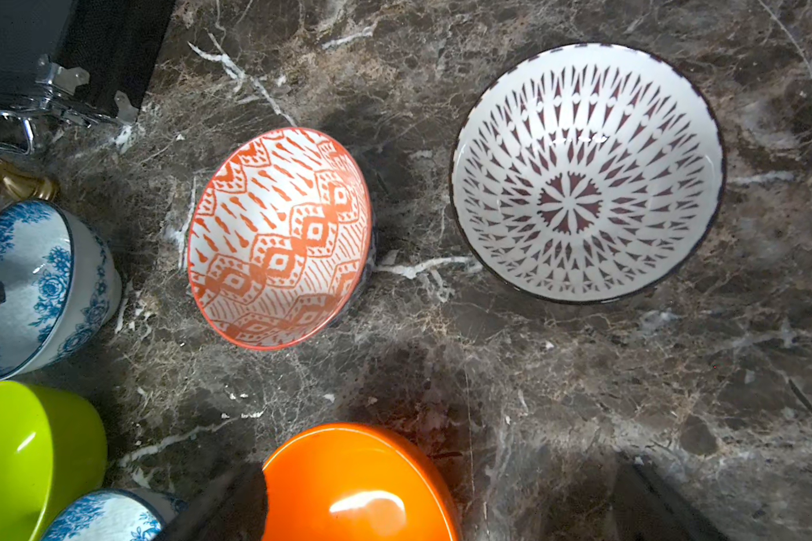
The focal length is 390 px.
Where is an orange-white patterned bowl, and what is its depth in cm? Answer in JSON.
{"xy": [283, 219], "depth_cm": 26.2}
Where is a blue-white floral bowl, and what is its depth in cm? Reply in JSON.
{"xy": [39, 251], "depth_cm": 30.3}
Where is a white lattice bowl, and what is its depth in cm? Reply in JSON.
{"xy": [587, 173], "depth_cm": 21.7}
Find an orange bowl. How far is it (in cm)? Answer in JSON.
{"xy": [360, 523], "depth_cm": 21.6}
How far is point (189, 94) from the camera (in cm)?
33.3
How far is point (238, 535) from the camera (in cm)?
8.4
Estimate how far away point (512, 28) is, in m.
0.262
